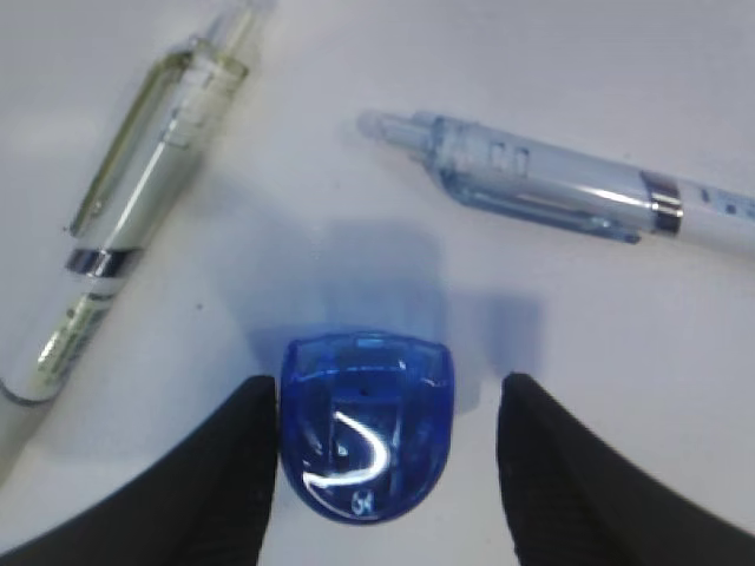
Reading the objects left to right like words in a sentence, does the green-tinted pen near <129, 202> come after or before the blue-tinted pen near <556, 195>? before
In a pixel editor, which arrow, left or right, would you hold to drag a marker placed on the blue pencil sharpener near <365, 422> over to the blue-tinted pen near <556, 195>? right
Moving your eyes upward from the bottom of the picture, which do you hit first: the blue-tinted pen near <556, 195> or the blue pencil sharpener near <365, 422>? the blue pencil sharpener
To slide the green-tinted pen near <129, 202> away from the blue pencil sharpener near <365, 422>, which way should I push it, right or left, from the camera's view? left
